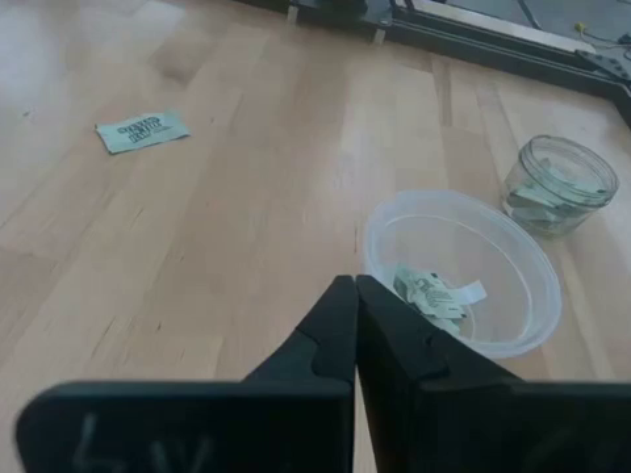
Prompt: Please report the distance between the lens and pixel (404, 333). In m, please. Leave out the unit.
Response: 0.074

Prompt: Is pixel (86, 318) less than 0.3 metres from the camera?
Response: yes

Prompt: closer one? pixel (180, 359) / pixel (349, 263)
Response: pixel (180, 359)

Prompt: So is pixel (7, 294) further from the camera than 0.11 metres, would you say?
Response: yes

